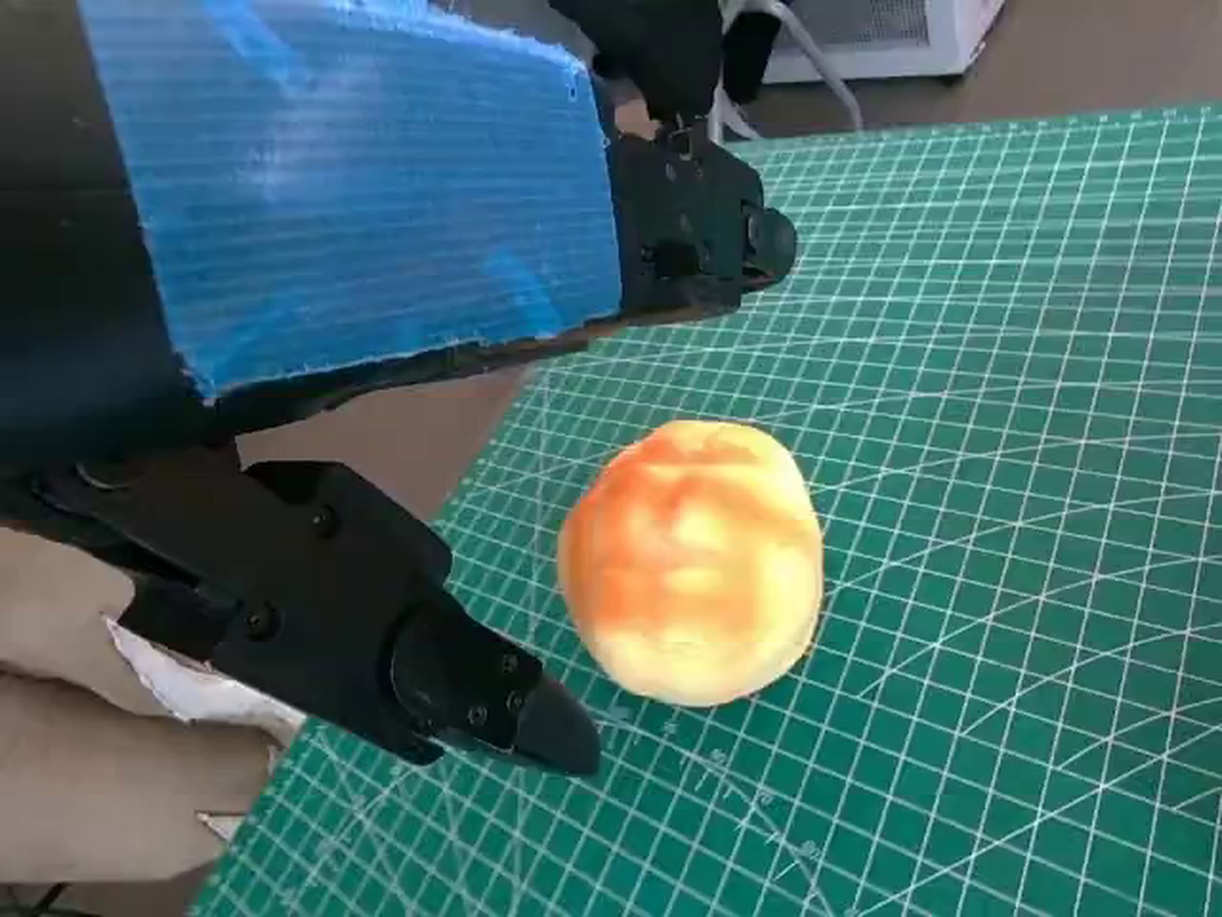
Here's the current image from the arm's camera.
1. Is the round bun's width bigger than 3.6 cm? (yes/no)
yes
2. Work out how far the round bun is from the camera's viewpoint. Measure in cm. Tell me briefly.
18.0 cm or so.
